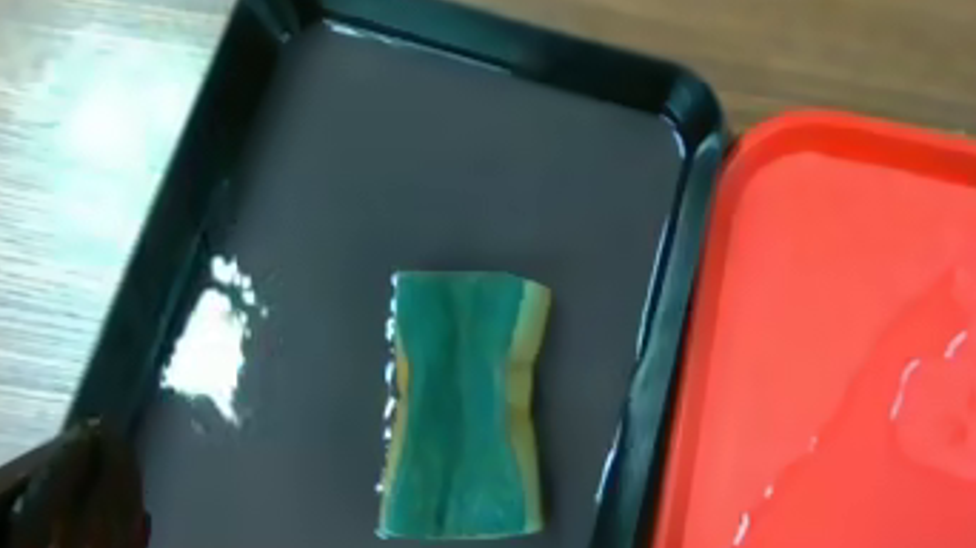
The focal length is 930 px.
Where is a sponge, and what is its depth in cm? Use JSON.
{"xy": [466, 403], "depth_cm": 31.9}
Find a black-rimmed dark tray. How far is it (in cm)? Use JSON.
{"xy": [261, 283], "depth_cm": 35.1}
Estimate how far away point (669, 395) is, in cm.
34.7
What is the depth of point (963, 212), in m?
0.385
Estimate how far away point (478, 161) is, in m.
0.372
